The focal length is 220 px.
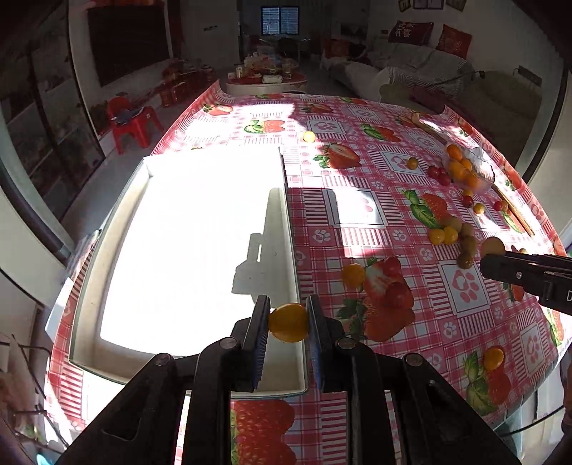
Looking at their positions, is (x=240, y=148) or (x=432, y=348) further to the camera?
(x=240, y=148)

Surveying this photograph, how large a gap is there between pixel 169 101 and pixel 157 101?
0.167m

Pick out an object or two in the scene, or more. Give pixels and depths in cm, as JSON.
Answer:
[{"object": "white tray", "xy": [193, 236], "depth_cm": 22.3}, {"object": "yellow tomato", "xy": [288, 323], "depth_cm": 10.4}]

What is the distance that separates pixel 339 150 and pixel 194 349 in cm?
34.8

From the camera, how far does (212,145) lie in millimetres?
356

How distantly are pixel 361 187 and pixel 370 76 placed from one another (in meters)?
1.817

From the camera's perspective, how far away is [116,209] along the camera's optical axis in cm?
20.0

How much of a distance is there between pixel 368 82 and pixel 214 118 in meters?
1.633

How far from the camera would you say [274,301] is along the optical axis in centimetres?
18.5

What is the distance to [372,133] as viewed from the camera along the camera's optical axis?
0.400 m

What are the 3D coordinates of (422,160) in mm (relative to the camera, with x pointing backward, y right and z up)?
(-351, 261, 164)

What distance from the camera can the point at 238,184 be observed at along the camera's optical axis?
0.276m

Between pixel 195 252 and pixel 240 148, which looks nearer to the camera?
pixel 195 252

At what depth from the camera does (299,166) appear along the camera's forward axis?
311 mm

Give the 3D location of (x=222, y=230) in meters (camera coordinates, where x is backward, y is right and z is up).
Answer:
(-0.229, -0.070, 0.015)

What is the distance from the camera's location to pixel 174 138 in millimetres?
342

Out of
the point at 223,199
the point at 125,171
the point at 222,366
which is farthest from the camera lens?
the point at 125,171

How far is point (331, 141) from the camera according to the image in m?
0.362
